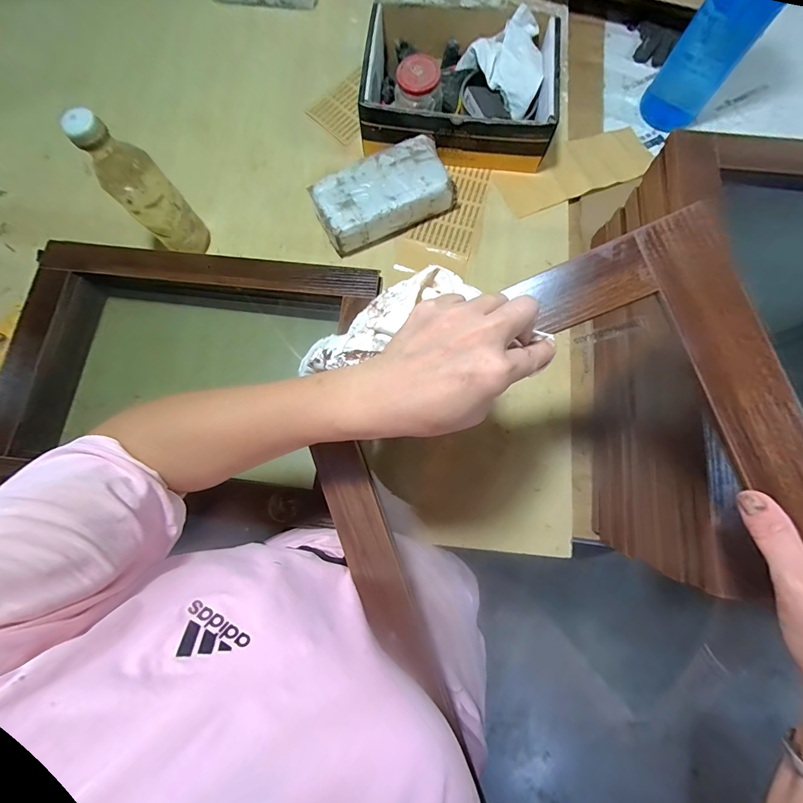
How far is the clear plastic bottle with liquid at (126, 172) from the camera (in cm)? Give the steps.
Opposite edges: (65, 111), (205, 252)
Physical span ≈ 26.4 cm
Span in pixels = sqrt((205 - 65)^2 + (252 - 111)^2) = 199 px
Focal length ≈ 360 px
Distance from the camera = focal length * physical span / span in pixels = 360 * 26.4 / 199 = 47.8 cm
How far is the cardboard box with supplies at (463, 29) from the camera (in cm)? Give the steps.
Opposite edges: (358, 92), (560, 92)
Physical span ≈ 33.4 cm
Span in pixels = 560 - 358 = 202 px
Distance from the camera = focal length * physical span / span in pixels = 360 * 33.4 / 202 = 59.5 cm
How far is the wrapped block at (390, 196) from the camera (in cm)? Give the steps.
Opposite edges: (321, 224), (445, 167)
Physical span ≈ 21.6 cm
Span in pixels = sqrt((445 - 321)^2 + (224 - 167)^2) = 136 px
Distance from the camera = focal length * physical span / span in pixels = 360 * 21.6 / 136 = 57.2 cm
